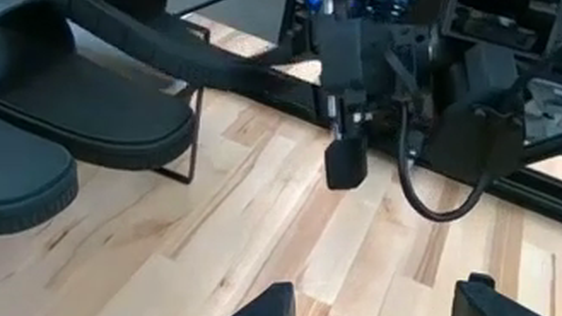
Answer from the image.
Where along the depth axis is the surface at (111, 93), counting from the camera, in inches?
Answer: The surface at (111, 93) sits about 16.7 inches away.
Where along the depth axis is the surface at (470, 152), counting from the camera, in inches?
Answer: The surface at (470, 152) sits about 13.9 inches away.
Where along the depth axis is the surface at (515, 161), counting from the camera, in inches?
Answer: The surface at (515, 161) sits about 13.8 inches away.
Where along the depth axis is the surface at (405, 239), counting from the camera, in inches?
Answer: The surface at (405, 239) sits about 24.6 inches away.
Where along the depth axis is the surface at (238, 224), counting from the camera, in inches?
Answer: The surface at (238, 224) sits about 23.5 inches away.
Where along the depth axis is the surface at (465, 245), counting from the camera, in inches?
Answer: The surface at (465, 245) sits about 25.0 inches away.
